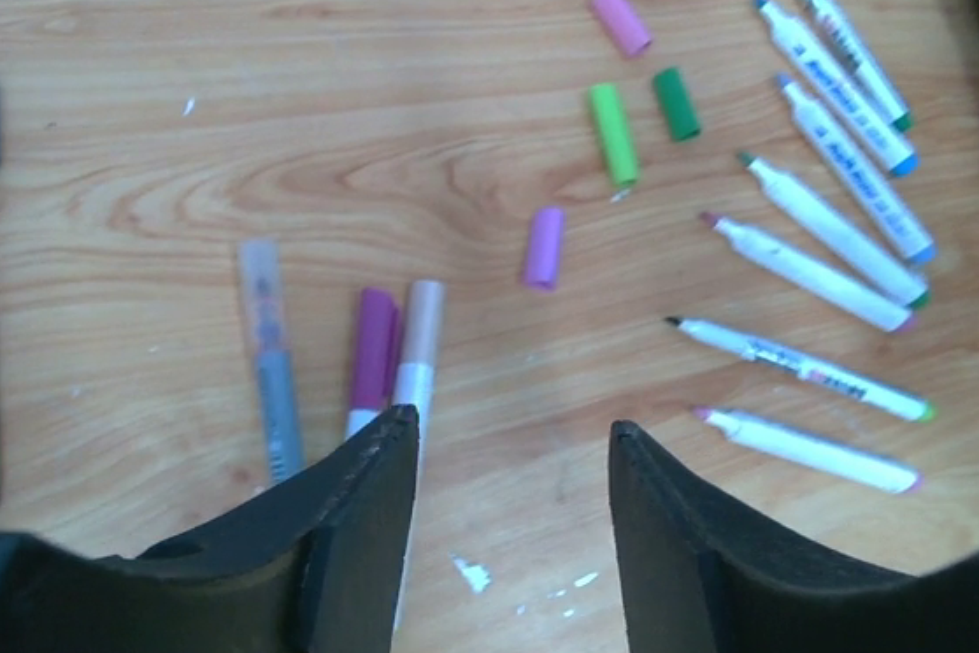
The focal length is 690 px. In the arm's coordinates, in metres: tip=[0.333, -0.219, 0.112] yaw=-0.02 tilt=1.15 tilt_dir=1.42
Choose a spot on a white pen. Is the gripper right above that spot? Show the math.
White pen: at (809, 369)
Going straight down, the gripper lands at: (431, 466)
Error right in the image ~ 0.155 m
Error up in the image ~ 0.047 m
Image right, in the arm's axes = (cos(yaw), sin(yaw)) = (cos(-0.02), sin(-0.02)) = (1.000, -0.020)
Image up, in the arm's axes = (-sin(yaw), cos(yaw)) = (0.020, 1.000)
Move = error right * image right + error up * image up = 0.155 * (1.000, -0.020) + 0.047 * (0.020, 1.000) = (0.156, 0.044) m
Target = tip + move = (0.333, -0.219) + (0.156, 0.044) = (0.489, -0.175) m
Distance to move = sqrt(0.156**2 + 0.044**2) = 0.162 m
Lined up (within 0.02 m)? 0.162 >= 0.02, so no
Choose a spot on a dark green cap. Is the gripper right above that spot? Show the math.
Dark green cap: at (669, 85)
Going straight down, the gripper lands at: (431, 466)
Error right in the image ~ 0.090 m
Error up in the image ~ 0.165 m
Image right, in the arm's axes = (cos(yaw), sin(yaw)) = (cos(-0.02), sin(-0.02)) = (1.000, -0.020)
Image up, in the arm's axes = (-sin(yaw), cos(yaw)) = (0.020, 1.000)
Move = error right * image right + error up * image up = 0.090 * (1.000, -0.020) + 0.165 * (0.020, 1.000) = (0.093, 0.163) m
Target = tip + move = (0.333, -0.219) + (0.093, 0.163) = (0.426, -0.056) m
Distance to move = sqrt(0.093**2 + 0.163**2) = 0.188 m
Lined up (within 0.02 m)? 0.188 >= 0.02, so no
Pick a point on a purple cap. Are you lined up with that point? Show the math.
Purple cap: at (548, 225)
Going straight down, the gripper lands at: (431, 466)
Error right in the image ~ 0.037 m
Error up in the image ~ 0.092 m
Image right, in the arm's axes = (cos(yaw), sin(yaw)) = (cos(-0.02), sin(-0.02)) = (1.000, -0.020)
Image up, in the arm's axes = (-sin(yaw), cos(yaw)) = (0.020, 1.000)
Move = error right * image right + error up * image up = 0.037 * (1.000, -0.020) + 0.092 * (0.020, 1.000) = (0.039, 0.091) m
Target = tip + move = (0.333, -0.219) + (0.039, 0.091) = (0.372, -0.128) m
Distance to move = sqrt(0.039**2 + 0.091**2) = 0.099 m
Lined up (within 0.02 m)? 0.099 >= 0.02, so no
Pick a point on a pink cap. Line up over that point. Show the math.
Pink cap: at (611, 6)
Going straight down, the gripper lands at: (431, 466)
Error right in the image ~ 0.062 m
Error up in the image ~ 0.196 m
Image right, in the arm's axes = (cos(yaw), sin(yaw)) = (cos(-0.02), sin(-0.02)) = (1.000, -0.020)
Image up, in the arm's axes = (-sin(yaw), cos(yaw)) = (0.020, 1.000)
Move = error right * image right + error up * image up = 0.062 * (1.000, -0.020) + 0.196 * (0.020, 1.000) = (0.066, 0.195) m
Target = tip + move = (0.333, -0.219) + (0.066, 0.195) = (0.399, -0.024) m
Distance to move = sqrt(0.066**2 + 0.195**2) = 0.206 m
Lined up to begin with (within 0.02 m)? 0.206 >= 0.02, so no
